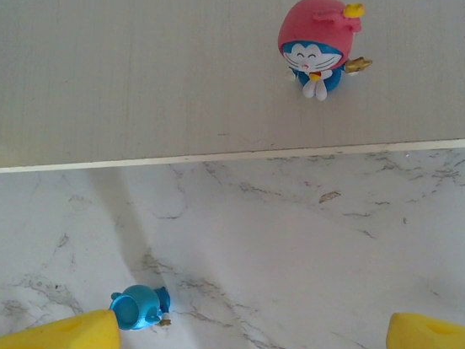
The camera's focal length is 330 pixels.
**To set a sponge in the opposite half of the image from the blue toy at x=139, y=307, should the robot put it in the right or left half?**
Right

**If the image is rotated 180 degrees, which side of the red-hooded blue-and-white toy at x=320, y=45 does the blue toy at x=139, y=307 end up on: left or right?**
Right

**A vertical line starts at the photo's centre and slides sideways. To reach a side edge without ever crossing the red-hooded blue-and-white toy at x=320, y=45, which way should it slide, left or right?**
Left

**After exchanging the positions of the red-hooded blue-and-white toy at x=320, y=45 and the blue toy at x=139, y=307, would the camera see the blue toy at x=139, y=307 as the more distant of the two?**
No

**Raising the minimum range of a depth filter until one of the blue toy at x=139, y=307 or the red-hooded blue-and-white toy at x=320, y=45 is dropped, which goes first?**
The red-hooded blue-and-white toy

